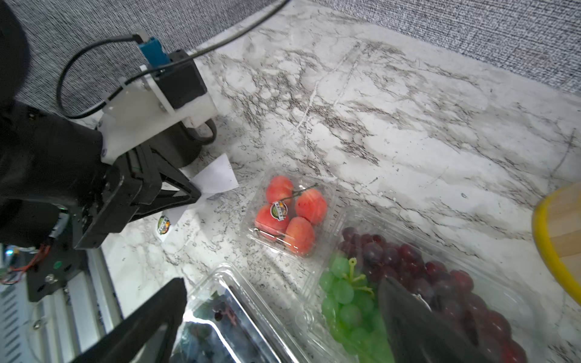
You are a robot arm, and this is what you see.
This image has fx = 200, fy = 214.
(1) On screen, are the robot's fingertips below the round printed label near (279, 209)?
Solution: yes
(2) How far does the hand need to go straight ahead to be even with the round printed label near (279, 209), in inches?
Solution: ~6.0 in
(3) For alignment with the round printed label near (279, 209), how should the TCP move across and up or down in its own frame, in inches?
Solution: left 0.3 in, then down 2.5 in
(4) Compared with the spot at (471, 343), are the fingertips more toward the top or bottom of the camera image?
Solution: top
